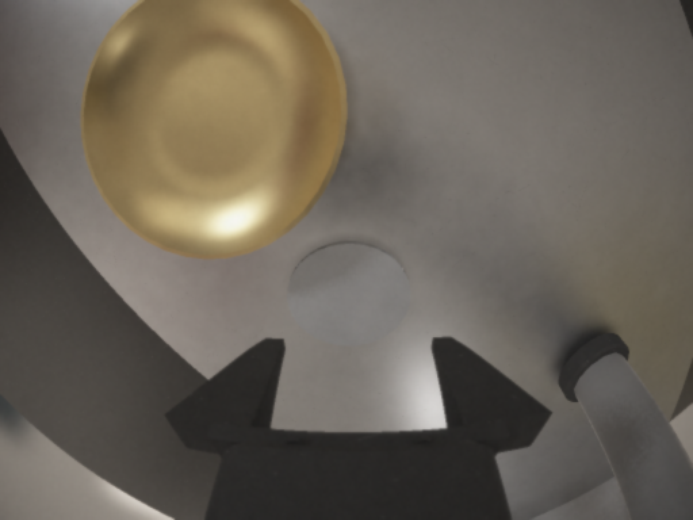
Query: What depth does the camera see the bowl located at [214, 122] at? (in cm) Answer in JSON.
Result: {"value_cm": 17.1}
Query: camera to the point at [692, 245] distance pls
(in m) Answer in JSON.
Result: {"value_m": 0.209}
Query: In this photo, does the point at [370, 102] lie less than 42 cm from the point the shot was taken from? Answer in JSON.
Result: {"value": true}
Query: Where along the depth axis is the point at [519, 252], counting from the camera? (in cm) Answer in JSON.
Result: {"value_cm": 21.5}
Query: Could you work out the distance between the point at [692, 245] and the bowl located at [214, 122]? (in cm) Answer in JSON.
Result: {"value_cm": 46.0}
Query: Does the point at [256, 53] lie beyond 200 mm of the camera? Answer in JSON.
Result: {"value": false}
